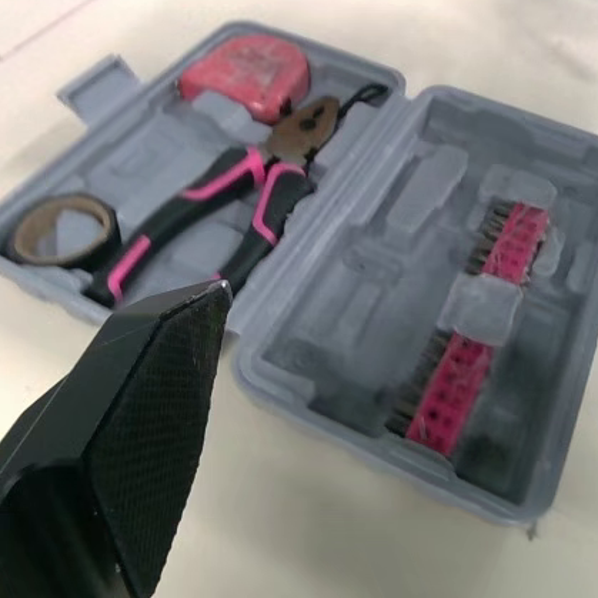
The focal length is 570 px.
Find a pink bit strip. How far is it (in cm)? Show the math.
Pixel: (253, 163)
Opposite edges: (200, 200), (263, 161)
Size in the image = sqrt((263 - 200)**2 + (200 - 161)**2) = 74 px
Real size ~ 3.5 cm
Depth = focal length * real size / size in the image = 570 * 3.5 / 74 = 27.0 cm
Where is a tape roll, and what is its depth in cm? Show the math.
Pixel: (37, 226)
Opposite edges: (16, 226), (118, 233)
Size in the image = sqrt((118 - 16)**2 + (233 - 226)**2) = 102 px
Real size ~ 4.5 cm
Depth = focal length * real size / size in the image = 570 * 4.5 / 102 = 25.1 cm
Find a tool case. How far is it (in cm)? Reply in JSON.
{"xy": [334, 318], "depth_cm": 22.7}
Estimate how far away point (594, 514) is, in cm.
19.4
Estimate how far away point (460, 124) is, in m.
0.300
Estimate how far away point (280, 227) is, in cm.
24.6
